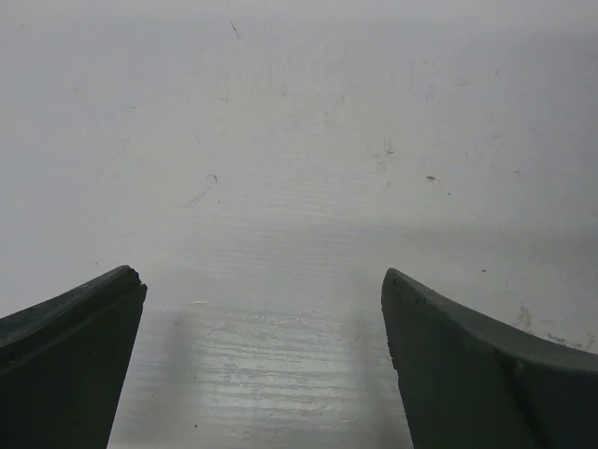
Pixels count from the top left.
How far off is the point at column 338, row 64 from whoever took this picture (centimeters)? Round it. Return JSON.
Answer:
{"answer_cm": 25}
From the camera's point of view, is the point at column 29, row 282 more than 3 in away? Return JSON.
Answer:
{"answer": true}
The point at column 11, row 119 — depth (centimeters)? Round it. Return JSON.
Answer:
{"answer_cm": 23}
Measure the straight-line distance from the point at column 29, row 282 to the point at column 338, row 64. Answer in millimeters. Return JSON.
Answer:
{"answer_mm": 211}
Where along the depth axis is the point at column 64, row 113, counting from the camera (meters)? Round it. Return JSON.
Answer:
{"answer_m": 0.23}
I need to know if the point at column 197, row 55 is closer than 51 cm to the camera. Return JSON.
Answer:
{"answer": true}
